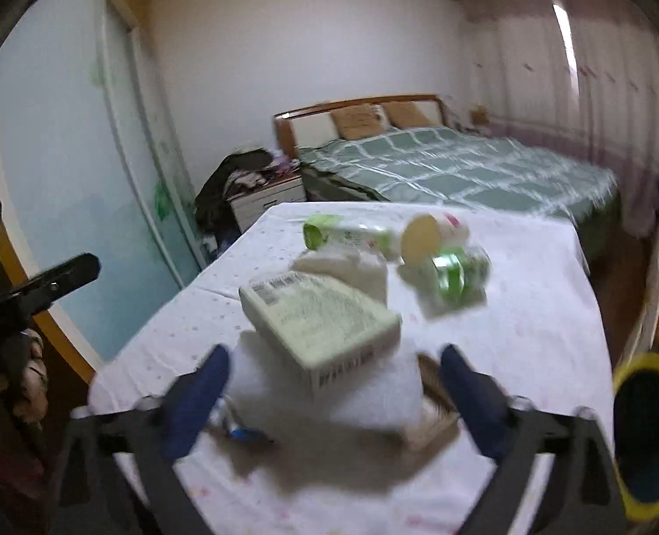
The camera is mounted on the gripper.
- Which lies at the greater depth: the surface at [325, 212] or the surface at [188, 116]?
= surface at [188, 116]
- Which lies at the greater depth: the surface at [548, 339] or the surface at [370, 178]?
= surface at [370, 178]
- Which lies at the greater depth: the surface at [391, 155] or the surface at [183, 253]?
= surface at [391, 155]
- Camera distance of the surface at [232, 193]? Give it in m.
= 1.92
